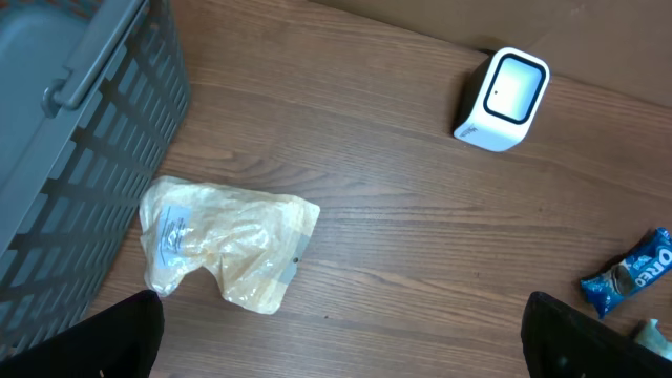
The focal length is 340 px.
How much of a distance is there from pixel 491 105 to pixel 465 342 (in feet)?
1.110

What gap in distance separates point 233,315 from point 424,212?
0.980ft

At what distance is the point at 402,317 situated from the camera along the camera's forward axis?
0.476 meters

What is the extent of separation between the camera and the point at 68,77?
0.181 metres

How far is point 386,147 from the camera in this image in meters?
0.506

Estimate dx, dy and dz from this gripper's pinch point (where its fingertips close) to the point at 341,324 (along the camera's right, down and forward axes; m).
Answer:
(0.006, 0.148, 0.365)

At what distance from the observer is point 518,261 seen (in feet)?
1.703

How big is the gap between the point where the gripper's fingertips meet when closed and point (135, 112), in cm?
27.2

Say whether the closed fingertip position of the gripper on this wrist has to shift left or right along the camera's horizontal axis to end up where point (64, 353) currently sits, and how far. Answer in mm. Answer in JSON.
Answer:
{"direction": "left", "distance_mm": 51}

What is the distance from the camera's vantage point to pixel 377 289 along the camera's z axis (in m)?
0.475

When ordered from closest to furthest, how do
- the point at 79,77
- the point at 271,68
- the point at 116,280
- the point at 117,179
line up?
the point at 79,77 < the point at 117,179 < the point at 116,280 < the point at 271,68

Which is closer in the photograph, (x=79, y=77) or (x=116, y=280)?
(x=79, y=77)

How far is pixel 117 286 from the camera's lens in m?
0.416

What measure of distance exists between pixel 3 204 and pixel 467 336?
520 mm

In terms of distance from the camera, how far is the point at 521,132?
1.570 ft

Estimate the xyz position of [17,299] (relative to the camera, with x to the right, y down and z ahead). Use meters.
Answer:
(-0.215, 0.073, 0.227)

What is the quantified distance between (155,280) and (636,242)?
0.736m

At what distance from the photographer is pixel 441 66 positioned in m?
0.540

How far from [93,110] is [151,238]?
227 mm

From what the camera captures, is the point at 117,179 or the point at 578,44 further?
the point at 578,44

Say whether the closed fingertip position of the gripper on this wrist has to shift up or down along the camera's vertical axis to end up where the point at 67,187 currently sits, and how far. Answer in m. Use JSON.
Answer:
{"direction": "up", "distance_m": 0.036}

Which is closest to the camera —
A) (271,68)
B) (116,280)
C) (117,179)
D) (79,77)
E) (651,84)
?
(79,77)

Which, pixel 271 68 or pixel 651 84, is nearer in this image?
pixel 271 68

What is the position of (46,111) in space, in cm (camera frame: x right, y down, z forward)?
(-15.4, -4.2, 17.9)

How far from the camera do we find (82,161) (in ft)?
0.765

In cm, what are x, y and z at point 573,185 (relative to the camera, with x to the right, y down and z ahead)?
(38.8, -0.8, 55.6)

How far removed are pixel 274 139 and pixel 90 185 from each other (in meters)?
0.249
